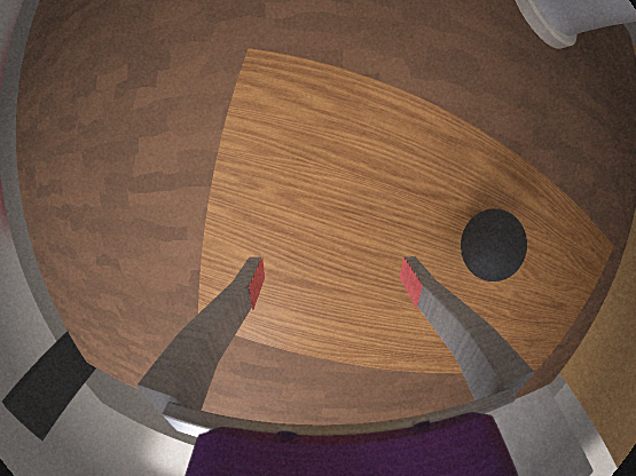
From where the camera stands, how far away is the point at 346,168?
0.167 m

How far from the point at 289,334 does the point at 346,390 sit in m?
0.123

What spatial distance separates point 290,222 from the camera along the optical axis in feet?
0.601

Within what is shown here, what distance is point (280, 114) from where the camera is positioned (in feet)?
0.504

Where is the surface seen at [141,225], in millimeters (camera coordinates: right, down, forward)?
(-169, -10, 190)

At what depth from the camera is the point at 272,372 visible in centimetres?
25.3

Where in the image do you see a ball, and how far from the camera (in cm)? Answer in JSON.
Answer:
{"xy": [494, 245], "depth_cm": 13.3}

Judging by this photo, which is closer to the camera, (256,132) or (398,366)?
(256,132)

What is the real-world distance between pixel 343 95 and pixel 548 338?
17.78 inches

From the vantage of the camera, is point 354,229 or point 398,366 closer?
point 354,229

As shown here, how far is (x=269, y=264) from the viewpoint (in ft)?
0.648

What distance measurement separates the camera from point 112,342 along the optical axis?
270mm

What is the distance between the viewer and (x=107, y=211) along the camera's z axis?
0.185 metres

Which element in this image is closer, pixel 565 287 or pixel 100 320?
pixel 565 287

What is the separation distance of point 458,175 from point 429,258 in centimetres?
7.3

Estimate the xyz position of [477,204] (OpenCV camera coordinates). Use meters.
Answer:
(0.134, -0.027, 0.172)

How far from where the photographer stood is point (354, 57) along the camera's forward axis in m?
0.137

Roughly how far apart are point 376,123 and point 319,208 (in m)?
0.076
